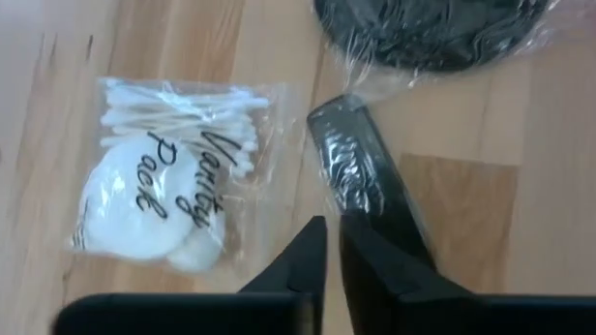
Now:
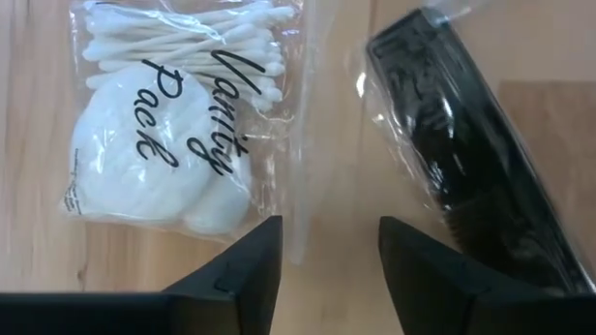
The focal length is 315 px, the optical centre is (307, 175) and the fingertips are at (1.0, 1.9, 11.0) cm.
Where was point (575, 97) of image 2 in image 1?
[452, 169]
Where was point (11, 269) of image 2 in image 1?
[8, 270]
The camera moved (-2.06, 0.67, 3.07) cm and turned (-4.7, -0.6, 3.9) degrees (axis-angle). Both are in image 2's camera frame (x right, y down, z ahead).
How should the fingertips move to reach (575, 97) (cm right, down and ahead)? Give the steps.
Match in image 1: (452, 169)
Lens distortion: small
With the camera's turn undone = (452, 169) rotated by (4.7, 0.6, -3.9) degrees = (455, 133)
Disparity in x = 455 - 575 = -120 px
Pixels from centre = 455 - 307 = 148 px
Depth = (focal length · move right - pixels from centre · move ahead) / disparity = (315 · (-2.06) - 148 · 3.07) / (-120) = (-648.9 - 454.36) / (-120) = -1103.26 / (-120) = 9.2 cm
Right of the camera = (x - centre x) · depth / focal length = (575 - 307) · 9.2 / 315 = 7.8 cm
Down from the camera = (y - centre y) · depth / focal length = (97 - 175) · 9.2 / 315 = -2.3 cm
From the fingertips = (right, down, depth) - fingertips = (7.8, -2.3, 9.2) - (1.0, 1.9, 11.0) = (6.8, -4.2, -1.8) cm
Between the fingers? no
